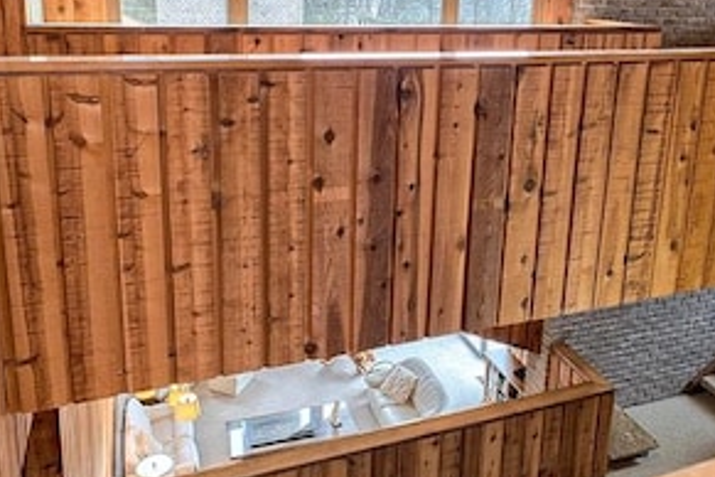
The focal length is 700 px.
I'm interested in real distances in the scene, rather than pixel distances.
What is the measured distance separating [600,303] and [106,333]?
6.32 ft

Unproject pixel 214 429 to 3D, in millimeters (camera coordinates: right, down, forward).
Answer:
(-1170, 1545, 6280)

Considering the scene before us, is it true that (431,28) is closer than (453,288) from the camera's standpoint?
No

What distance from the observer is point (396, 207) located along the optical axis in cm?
253

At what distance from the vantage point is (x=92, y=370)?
246 centimetres

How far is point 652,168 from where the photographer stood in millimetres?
2794

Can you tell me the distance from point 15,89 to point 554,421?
12.4 ft

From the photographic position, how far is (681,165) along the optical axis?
9.30 ft

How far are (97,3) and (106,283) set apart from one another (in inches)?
107

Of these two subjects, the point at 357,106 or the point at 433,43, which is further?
the point at 433,43

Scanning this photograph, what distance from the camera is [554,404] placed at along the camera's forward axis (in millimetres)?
4586

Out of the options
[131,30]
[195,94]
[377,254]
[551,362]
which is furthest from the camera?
[551,362]

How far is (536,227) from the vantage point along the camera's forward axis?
2.74 m

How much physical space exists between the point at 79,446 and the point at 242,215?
241 cm

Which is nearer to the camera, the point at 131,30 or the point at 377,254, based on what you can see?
the point at 377,254

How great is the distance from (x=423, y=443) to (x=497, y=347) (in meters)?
2.16

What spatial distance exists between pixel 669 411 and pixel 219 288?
486cm

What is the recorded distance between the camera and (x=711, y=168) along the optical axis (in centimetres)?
289

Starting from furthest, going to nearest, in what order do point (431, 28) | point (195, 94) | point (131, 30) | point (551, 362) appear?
point (551, 362) → point (431, 28) → point (131, 30) → point (195, 94)

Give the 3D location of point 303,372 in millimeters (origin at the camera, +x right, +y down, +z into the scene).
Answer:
(-495, 1234, 7037)

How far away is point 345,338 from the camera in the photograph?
266cm

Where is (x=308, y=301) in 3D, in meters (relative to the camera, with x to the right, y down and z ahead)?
(-0.17, 0.21, 2.57)

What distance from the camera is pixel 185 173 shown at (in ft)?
7.40
